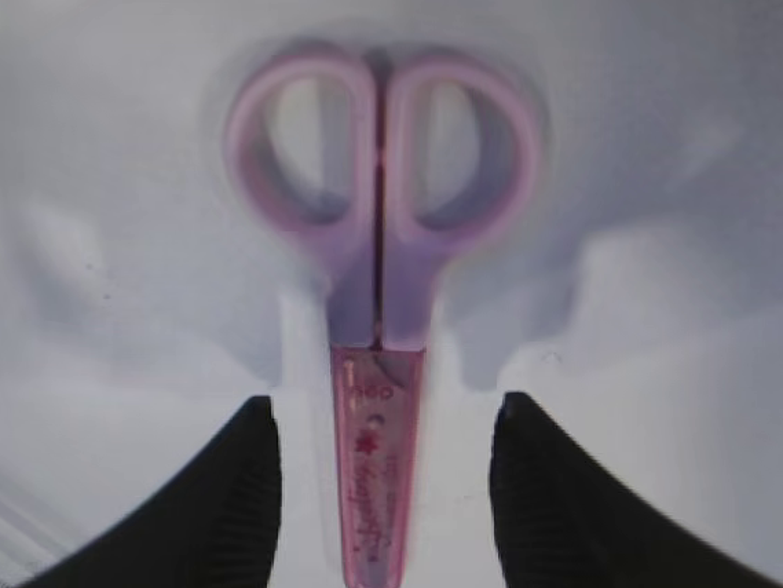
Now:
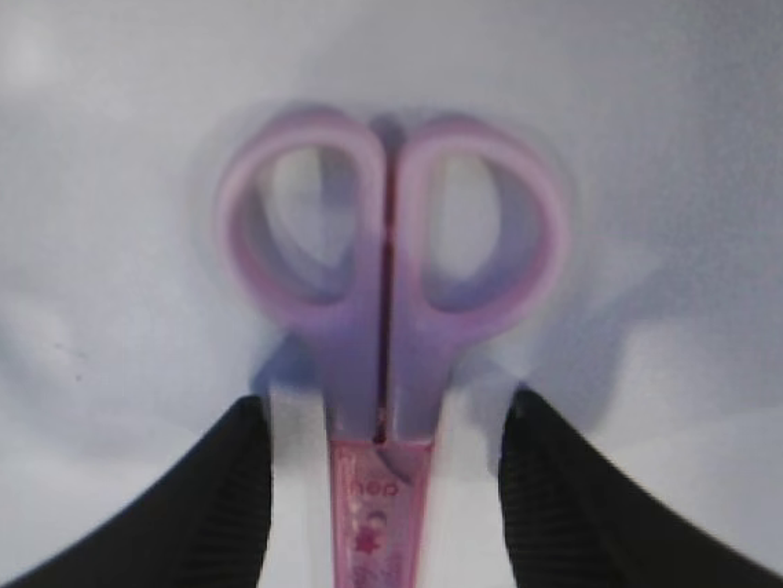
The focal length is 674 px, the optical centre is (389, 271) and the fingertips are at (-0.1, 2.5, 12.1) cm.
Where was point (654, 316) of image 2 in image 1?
[619, 229]
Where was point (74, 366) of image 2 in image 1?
[103, 286]
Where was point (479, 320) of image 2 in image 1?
[462, 236]
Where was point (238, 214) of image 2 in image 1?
[246, 141]
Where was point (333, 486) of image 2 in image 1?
[336, 391]
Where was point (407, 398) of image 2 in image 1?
[400, 310]
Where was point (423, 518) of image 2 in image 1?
[416, 419]
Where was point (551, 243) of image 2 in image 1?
[525, 164]
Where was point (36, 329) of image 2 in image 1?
[67, 247]
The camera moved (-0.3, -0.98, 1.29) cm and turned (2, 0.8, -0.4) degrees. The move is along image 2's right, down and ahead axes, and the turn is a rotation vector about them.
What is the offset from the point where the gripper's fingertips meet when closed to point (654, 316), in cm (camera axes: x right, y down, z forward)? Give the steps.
In image 1: (619, 229)
Lens distortion: small
Corrected for the turn = (619, 229) rotated by (-2, -0.8, 0.4) degrees = (608, 254)
Shift in y = 254 − 316 = -62 px
Pixels from centre = 254 − 271 = -17 px
Depth = (focal length × move down − pixels from centre × move ahead) / shift = (674 × (-0.98) − (-17) × 1.29) / (-62) = (-660.52 − (-21.93)) / (-62) = -638.59 / (-62) = 10.3 cm
Right of the camera = (x − centre x) × depth / focal length = (654 − 389) × 10.3 / 674 = 4.0 cm
Down from the camera = (y − centre y) × depth / focal length = (316 − 271) × 10.3 / 674 = 0.7 cm
Offset = (right, down, depth) − fingertips = (4.0, 0.7, 10.3) − (-0.1, 2.5, 12.1) = (4.1, -1.8, -1.8) cm
Between the fingers? no
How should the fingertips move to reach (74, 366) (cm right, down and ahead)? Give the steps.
In image 1: (103, 286)
Lens distortion: small
Corrected for the turn = (103, 286) rotated by (-2, -0.8, 0.4) degrees = (91, 308)
Shift in y = 308 − 366 = -58 px
Pixels from centre = 308 − 271 = 37 px
Depth = (focal length × move down − pixels from centre × move ahead) / shift = (674 × (-0.98) − 37 × 1.29) / (-58) = (-660.52 − 47.73) / (-58) = -708.25 / (-58) = 12.2 cm
Right of the camera = (x − centre x) × depth / focal length = (74 − 389) × 12.2 / 674 = -5.7 cm
Down from the camera = (y − centre y) × depth / focal length = (366 − 271) × 12.2 / 674 = 1.7 cm
Offset = (right, down, depth) − fingertips = (-5.7, 1.7, 12.2) − (-0.1, 2.5, 12.1) = (-5.6, -0.8, 0.1) cm
Between the fingers? no
